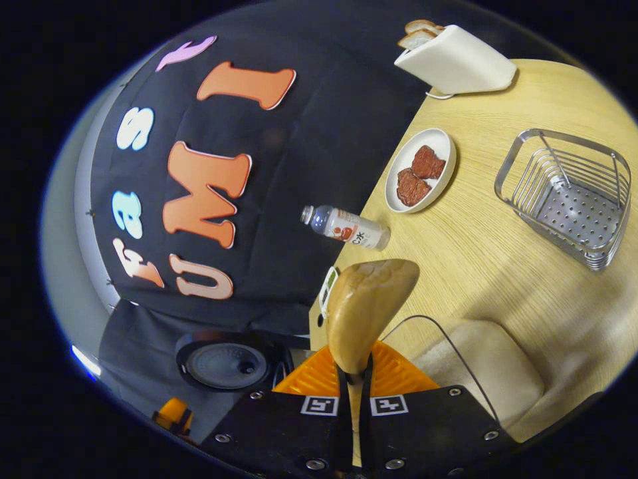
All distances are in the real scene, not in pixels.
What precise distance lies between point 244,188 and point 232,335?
0.475 m

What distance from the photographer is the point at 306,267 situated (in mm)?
829

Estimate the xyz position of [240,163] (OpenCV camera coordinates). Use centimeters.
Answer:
(-24.2, -25.7, 57.8)

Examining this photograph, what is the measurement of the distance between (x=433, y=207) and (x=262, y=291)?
2.589 feet

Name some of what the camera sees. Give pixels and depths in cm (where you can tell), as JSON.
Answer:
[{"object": "wooden spoon", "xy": [367, 306]}, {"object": "wire chopstick holder", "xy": [563, 199]}, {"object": "pale beige rice container", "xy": [484, 366]}, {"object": "cooker lid", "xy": [224, 363], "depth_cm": 35.2}]

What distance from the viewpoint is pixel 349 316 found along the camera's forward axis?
80 mm

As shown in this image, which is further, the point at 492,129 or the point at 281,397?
the point at 492,129

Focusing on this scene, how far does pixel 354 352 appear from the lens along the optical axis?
8.7cm

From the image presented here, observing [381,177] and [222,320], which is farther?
[222,320]

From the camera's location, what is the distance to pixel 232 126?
0.508 m

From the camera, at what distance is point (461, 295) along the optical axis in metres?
0.224

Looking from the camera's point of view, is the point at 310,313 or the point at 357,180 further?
the point at 310,313

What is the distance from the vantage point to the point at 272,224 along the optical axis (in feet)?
2.320

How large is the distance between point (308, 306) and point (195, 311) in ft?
2.008

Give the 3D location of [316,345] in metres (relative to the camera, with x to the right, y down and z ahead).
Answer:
(-0.023, 0.454, 0.720)

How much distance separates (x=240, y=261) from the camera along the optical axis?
788mm

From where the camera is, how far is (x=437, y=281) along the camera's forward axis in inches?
10.93

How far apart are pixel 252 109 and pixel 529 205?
66.6 cm
